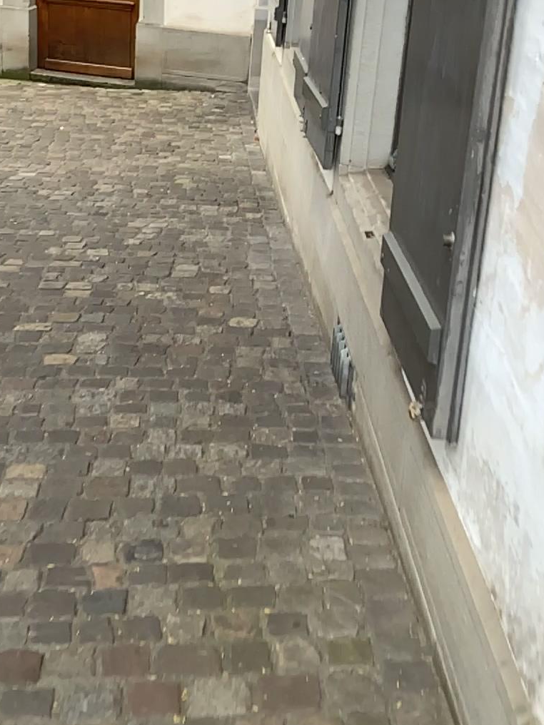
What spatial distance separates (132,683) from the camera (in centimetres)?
216

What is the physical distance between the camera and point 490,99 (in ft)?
6.48

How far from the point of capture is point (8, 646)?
2265mm

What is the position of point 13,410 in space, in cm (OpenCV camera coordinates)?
(-73, 13, 329)

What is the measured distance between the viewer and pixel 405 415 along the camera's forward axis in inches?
106

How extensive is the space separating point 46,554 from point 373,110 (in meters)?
1.81

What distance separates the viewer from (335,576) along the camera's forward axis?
252cm

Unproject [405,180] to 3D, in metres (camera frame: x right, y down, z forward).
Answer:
(0.27, -0.36, 2.26)

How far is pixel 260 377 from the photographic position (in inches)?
141

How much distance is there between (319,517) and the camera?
2.76m

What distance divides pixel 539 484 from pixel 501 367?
259 millimetres

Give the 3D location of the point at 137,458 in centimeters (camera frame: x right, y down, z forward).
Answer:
(-35, 25, 303)

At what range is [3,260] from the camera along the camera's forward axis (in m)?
4.54

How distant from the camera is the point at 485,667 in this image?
1989mm
